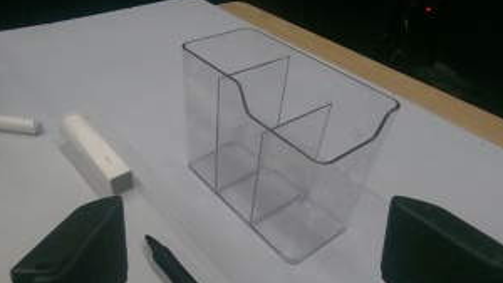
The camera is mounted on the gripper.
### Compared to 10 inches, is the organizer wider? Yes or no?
no

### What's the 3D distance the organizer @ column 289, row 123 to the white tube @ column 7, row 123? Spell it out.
ten inches

